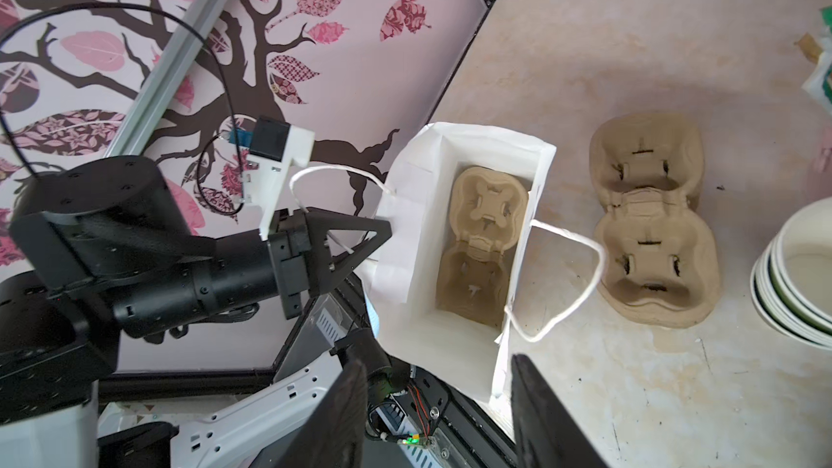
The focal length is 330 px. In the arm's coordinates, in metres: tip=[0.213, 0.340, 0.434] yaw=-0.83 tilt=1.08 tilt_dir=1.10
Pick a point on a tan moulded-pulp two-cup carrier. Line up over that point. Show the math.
Tan moulded-pulp two-cup carrier: at (661, 281)
Going straight down, the gripper lands at: (625, 385)
Offset right in the picture: about 0.067 m
Offset up in the picture: about 0.091 m
Picture right, in the arm's axes = (cos(yaw), sin(yaw)) = (cos(-0.83), sin(-0.83)) = (0.675, -0.738)
Picture up, in the arm's axes = (-sin(yaw), cos(yaw)) = (0.738, 0.675)
Move = offset right * picture right + offset up * picture up = 0.067 * (0.675, -0.738) + 0.091 * (0.738, 0.675) = (0.112, 0.012) m
Target = tip + move = (0.213, 0.340) + (0.112, 0.012) = (0.325, 0.352) m
Distance to move = sqrt(0.112^2 + 0.012^2) = 0.113 m
Lined up before the move (within 0.02 m)? 0.113 >= 0.02, so no
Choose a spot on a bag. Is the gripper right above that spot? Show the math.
Bag: at (427, 178)
Going straight down, the gripper lands at: (625, 385)
Offset right in the picture: about -0.106 m
Offset up in the picture: about 0.167 m
Picture right, in the arm's axes = (cos(yaw), sin(yaw)) = (cos(-0.83), sin(-0.83)) = (0.675, -0.738)
Picture up, in the arm's axes = (-sin(yaw), cos(yaw)) = (0.738, 0.675)
Move = offset right * picture right + offset up * picture up = -0.106 * (0.675, -0.738) + 0.167 * (0.738, 0.675) = (0.052, 0.191) m
Target = tip + move = (0.213, 0.340) + (0.052, 0.191) = (0.265, 0.531) m
Distance to move = sqrt(0.052^2 + 0.191^2) = 0.198 m
Lined up (within 0.02 m)? 0.198 >= 0.02, so no
